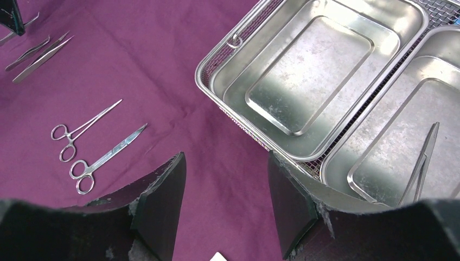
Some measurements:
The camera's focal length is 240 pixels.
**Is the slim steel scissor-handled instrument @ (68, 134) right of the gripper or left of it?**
left

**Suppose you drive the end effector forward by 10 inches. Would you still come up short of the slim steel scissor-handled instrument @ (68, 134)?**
No.

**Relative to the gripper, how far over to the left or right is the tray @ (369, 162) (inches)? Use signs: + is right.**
6.5

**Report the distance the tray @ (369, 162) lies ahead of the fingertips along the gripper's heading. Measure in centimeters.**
6.1

